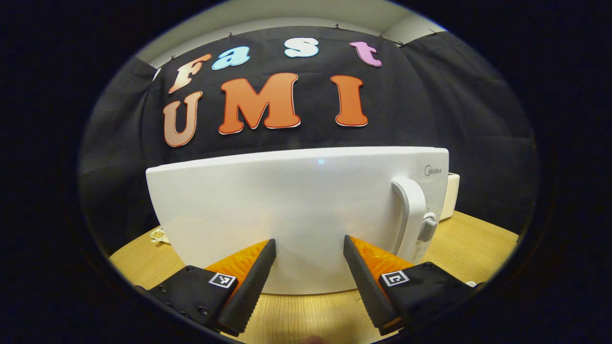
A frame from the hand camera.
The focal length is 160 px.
1. How far is the spot at pixel <377, 231> from where the picture was taken?
about 14.6 cm
2. Compare the white box-shaped microwave oven seen at <296, 210> with the spot at pixel <219, 80>: which one is closer to the camera?
the white box-shaped microwave oven seen at <296, 210>
3. is the spot at pixel <237, 123> more distant from the lens than the spot at pixel <352, 234>
(yes/no)
yes
4. Estimate the real-world distance between the white box-shaped microwave oven seen at <296, 210> and the spot at pixel <352, 234>.
about 6.7 cm
5. Based on this photo, what's the distance between the spot at pixel <219, 80> and the spot at pixel <377, 231>?
about 91.4 cm
6. Is the spot at pixel <376, 120> in front of the spot at pixel <221, 196>, as seen from the camera? (yes/no)
no
